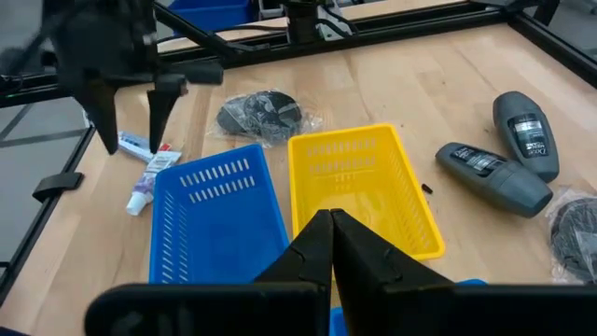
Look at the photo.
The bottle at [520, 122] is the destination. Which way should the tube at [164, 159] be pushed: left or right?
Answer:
right
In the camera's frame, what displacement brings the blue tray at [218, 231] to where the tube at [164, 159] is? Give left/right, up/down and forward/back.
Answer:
left by 9.0 centimetres, up by 8.1 centimetres, forward by 7.0 centimetres
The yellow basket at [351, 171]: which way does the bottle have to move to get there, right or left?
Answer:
left
